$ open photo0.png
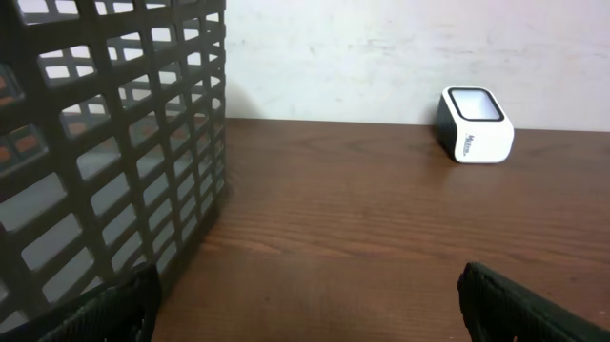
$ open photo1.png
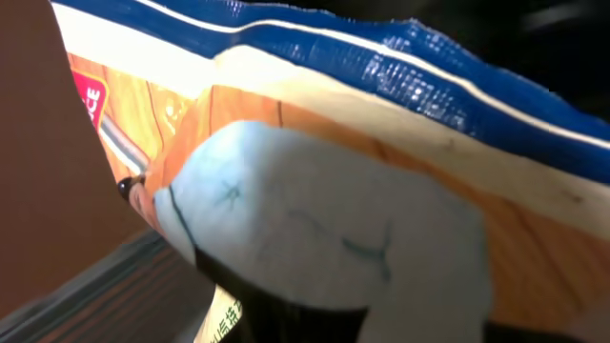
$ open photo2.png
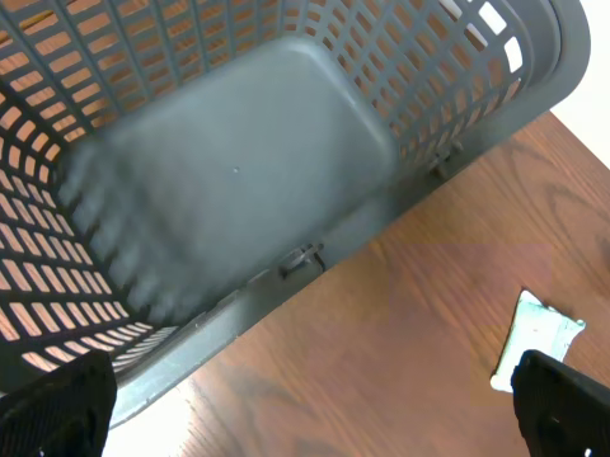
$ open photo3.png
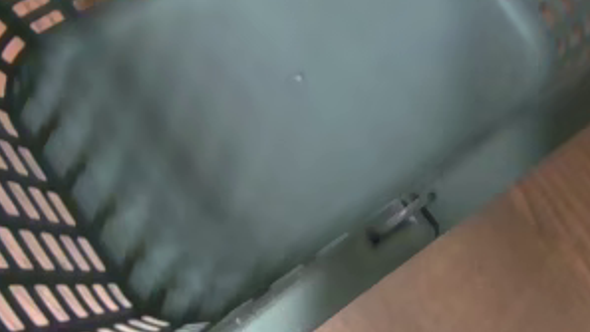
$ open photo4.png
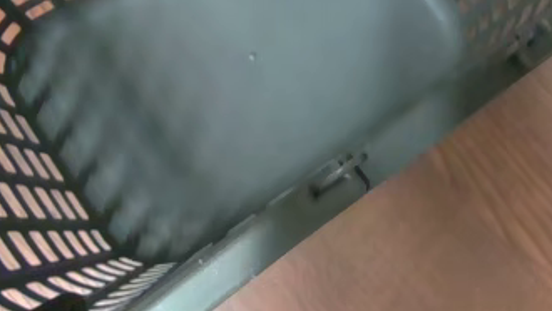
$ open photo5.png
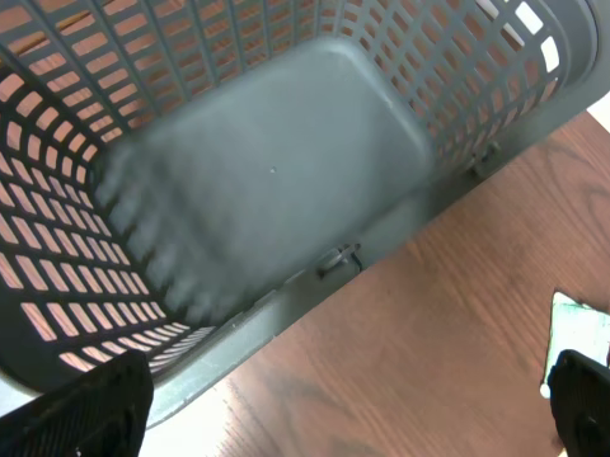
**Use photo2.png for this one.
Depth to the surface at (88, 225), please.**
About 46.0 cm.

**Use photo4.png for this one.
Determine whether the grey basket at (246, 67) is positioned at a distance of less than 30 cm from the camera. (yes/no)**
No.

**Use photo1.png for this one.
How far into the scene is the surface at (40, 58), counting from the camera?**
About 37.2 cm.

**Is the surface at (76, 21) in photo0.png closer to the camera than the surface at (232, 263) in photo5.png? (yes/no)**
Yes.

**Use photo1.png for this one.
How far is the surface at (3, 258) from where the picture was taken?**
About 38.3 cm.

